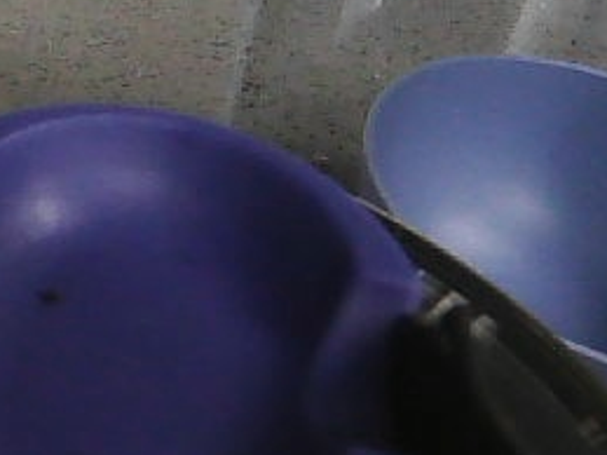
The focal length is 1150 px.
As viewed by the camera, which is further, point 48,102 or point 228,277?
point 48,102

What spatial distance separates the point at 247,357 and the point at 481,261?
31.0 cm

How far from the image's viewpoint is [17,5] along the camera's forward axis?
1.617 ft

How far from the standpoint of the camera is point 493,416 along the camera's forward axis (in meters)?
0.10

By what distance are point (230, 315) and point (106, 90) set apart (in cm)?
35.3

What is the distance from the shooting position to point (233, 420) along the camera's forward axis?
11.3 centimetres

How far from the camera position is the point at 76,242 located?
12.5 cm

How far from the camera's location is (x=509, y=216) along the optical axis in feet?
1.40

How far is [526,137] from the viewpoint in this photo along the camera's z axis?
42.4 centimetres

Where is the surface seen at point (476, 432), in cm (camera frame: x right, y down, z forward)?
(1.3, 1.5, 9.4)

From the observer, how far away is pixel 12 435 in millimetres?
107

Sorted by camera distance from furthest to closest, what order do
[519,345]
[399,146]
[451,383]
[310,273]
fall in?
[399,146] > [519,345] > [310,273] > [451,383]

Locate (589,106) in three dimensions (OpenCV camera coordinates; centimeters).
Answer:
(9.9, -4.3, 42.1)

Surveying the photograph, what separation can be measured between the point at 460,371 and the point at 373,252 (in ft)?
0.07

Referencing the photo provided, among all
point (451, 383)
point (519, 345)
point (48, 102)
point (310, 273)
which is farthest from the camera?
point (48, 102)

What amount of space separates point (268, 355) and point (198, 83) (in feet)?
1.22

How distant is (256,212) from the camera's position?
0.13m

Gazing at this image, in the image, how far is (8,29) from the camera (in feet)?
1.57

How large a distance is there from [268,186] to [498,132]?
0.30 meters

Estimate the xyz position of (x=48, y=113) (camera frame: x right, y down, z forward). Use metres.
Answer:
(-0.029, -0.013, 0.128)

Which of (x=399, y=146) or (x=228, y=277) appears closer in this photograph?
(x=228, y=277)

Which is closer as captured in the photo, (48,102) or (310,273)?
(310,273)
